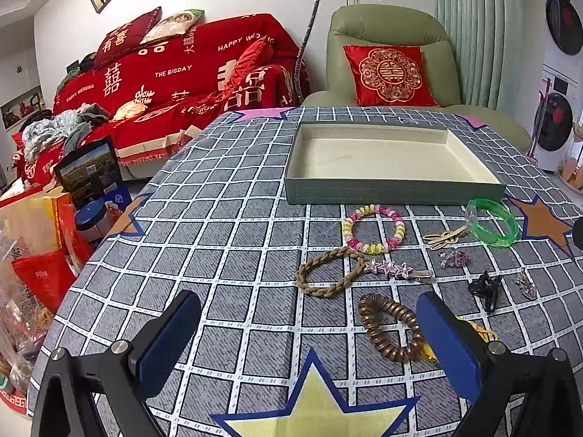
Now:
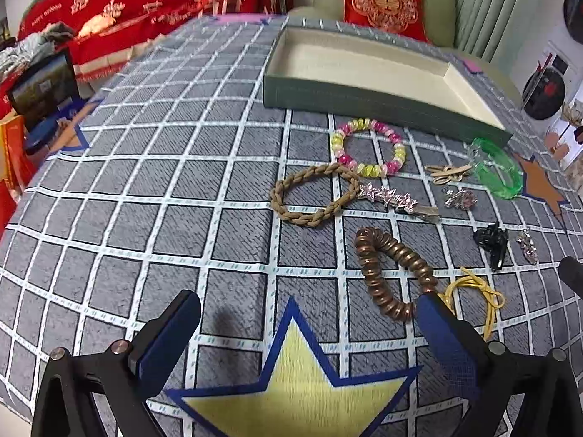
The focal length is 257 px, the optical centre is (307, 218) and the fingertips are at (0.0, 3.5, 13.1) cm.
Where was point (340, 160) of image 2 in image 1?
[349, 243]
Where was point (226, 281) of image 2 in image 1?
[263, 338]
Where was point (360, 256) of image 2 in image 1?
[362, 315]
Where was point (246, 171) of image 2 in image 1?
[277, 258]
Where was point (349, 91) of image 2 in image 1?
[356, 184]
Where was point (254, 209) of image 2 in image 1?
[284, 287]
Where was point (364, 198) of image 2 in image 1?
[369, 271]
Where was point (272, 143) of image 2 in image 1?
[296, 235]
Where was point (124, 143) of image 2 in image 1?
[176, 234]
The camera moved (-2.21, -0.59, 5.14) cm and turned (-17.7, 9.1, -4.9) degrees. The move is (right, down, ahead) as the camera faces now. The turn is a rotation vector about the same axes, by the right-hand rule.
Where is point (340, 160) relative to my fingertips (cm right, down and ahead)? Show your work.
Same point in image 1: (349, 243)
Lens distortion: small
Corrected for the turn = (349, 243) rotated by (17.7, -9.1, 4.9) degrees = (309, 165)
Disparity in x = 309 - 340 = -31 px
Pixels from centre = 309 - 307 = 2 px
Depth = (focal length * move right - pixels from centre * move ahead) / disparity = (257 * (-2.21) - 2 * 5.14) / (-31) = (-567.97 - 10.28) / (-31) = -578.25 / (-31) = 18.7 cm
Right of the camera = (x - centre x) * depth / focal length = (340 - 307) * 18.7 / 257 = 2.4 cm
Down from the camera = (y - centre y) * depth / focal length = (160 - 218) * 18.7 / 257 = -4.2 cm
From the fingertips = (right, down, depth) - fingertips = (2.4, -4.2, 18.7) - (0.0, 3.5, 13.1) = (2.4, -7.7, 5.6) cm
Between the fingers? no
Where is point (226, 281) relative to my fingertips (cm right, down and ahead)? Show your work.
Same point in image 1: (263, 338)
Lens distortion: too large to triangulate
Depth by eye ≈ 13.7 cm
Right of the camera ≈ -4.5 cm
Down from the camera ≈ 3.6 cm
From the fingertips = (right, down, depth) - fingertips = (-4.5, 3.6, 13.7) - (0.0, 3.5, 13.1) = (-4.5, 0.1, 0.6) cm
Between the fingers? maybe
